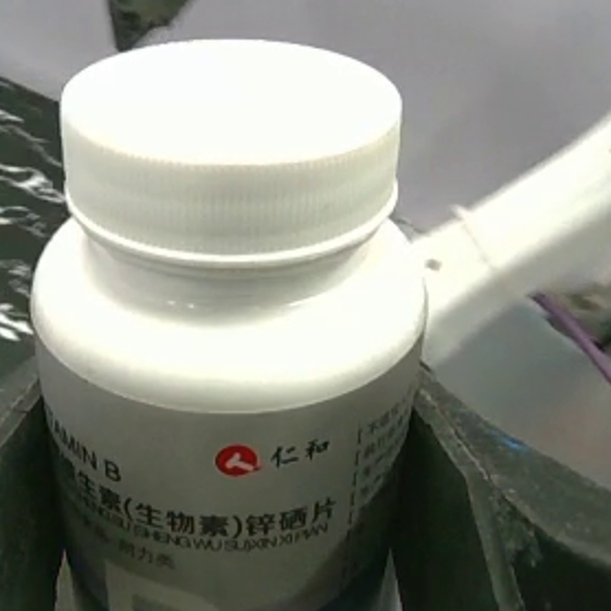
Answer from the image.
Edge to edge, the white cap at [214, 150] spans 3.5 centimetres.
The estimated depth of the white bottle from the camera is 9.2 centimetres.
